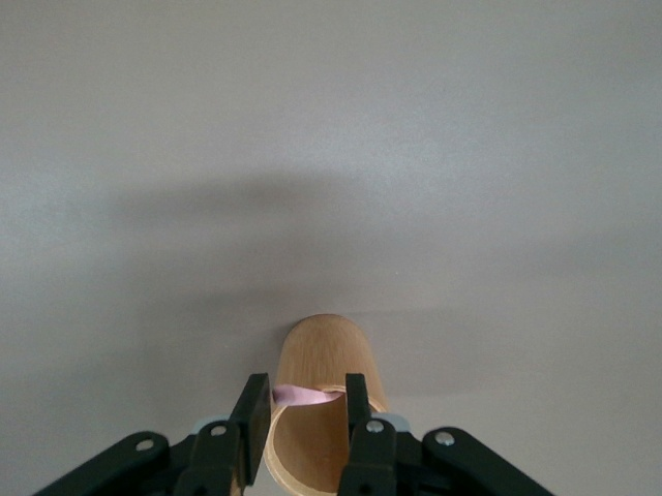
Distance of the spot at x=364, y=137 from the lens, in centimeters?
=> Roughly 33.5 cm.
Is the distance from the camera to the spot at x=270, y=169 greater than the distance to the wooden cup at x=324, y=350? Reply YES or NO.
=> YES
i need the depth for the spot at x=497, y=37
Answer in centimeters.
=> Around 32.4 cm.
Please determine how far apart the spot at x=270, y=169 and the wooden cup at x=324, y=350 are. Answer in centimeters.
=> Just about 15.6 cm.
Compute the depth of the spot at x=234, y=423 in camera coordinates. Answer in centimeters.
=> 12.1 cm.
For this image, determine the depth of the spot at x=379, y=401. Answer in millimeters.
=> The spot at x=379, y=401 sits about 259 mm away.
